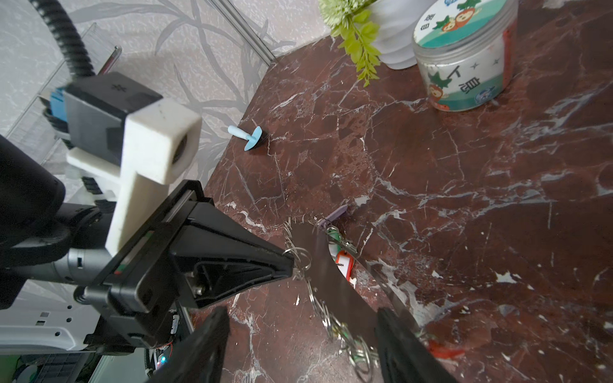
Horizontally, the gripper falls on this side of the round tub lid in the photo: left
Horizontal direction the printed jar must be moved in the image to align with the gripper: left.
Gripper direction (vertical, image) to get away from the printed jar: down.
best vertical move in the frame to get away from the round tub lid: down
